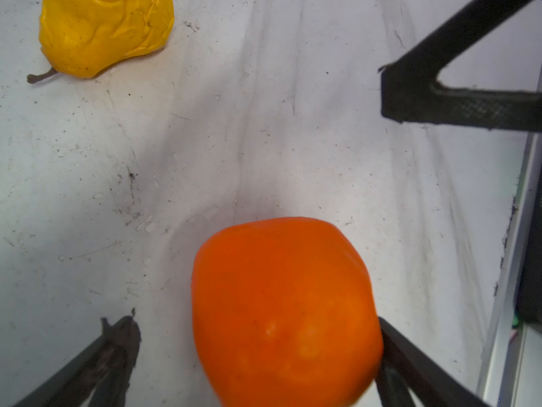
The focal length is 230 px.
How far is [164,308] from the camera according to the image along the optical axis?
12.3 centimetres

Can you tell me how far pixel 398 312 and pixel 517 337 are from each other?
7.9cm

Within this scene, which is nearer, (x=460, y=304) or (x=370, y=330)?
(x=370, y=330)

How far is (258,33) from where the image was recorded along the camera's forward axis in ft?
0.63

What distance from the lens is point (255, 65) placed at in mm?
181

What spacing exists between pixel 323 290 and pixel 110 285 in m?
0.12

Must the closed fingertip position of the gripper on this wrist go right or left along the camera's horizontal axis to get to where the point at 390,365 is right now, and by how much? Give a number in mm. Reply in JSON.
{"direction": "right", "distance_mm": 48}

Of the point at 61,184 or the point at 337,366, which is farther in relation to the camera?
the point at 61,184

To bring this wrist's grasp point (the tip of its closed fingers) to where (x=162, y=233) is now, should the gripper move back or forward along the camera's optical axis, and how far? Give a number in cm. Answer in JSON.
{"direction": "forward", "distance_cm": 3.8}

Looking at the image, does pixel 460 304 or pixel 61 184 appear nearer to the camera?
pixel 61 184

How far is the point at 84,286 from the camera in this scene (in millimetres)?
118

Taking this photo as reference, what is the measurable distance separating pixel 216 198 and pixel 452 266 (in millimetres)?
163

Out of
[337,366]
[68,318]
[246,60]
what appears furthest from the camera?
[246,60]

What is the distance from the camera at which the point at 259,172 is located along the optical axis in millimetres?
155

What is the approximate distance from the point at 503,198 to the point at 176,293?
0.25 metres

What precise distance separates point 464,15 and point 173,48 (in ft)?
0.59

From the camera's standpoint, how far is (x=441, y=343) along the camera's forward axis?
146 millimetres

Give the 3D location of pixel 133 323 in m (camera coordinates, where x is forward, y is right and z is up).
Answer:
(0.089, -0.055, -0.045)

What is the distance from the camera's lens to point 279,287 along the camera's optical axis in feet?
0.24

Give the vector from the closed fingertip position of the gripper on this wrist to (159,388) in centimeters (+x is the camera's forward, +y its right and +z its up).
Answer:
(1.7, -5.0, -3.8)

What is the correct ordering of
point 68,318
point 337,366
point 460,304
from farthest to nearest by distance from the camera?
point 460,304 → point 68,318 → point 337,366

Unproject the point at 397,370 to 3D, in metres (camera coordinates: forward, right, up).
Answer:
(0.079, 0.042, -0.052)

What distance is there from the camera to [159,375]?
11.4 centimetres

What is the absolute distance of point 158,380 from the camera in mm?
114

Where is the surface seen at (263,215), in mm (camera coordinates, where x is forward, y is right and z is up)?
(147, -5, -7)

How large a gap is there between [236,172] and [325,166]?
64mm

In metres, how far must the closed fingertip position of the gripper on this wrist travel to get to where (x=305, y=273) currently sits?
0.04
